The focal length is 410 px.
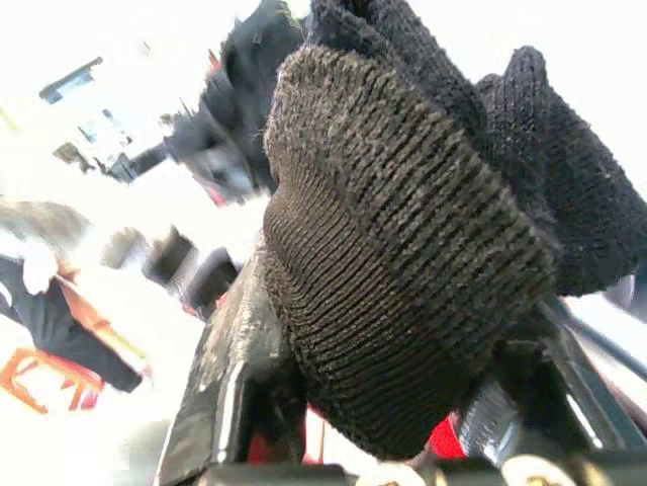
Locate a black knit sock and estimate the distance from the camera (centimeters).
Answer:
(405, 252), 5.4 centimeters

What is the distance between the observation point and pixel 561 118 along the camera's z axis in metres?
0.062

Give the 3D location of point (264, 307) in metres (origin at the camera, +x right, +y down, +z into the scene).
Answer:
(-0.009, 0.011, 0.062)

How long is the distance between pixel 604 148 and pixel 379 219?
38 millimetres

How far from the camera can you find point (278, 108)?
67mm

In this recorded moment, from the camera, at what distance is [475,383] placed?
63 millimetres

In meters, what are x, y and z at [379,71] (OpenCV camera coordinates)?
(0.007, -0.022, 0.055)

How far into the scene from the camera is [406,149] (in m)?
0.054

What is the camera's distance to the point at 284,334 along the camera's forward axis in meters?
0.060

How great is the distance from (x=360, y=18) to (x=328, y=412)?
59 millimetres

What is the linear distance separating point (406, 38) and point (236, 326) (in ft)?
0.161

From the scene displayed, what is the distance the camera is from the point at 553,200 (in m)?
0.064

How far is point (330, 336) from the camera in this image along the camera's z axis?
0.057 metres

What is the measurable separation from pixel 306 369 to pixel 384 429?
0.015 meters

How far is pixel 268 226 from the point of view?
0.221ft
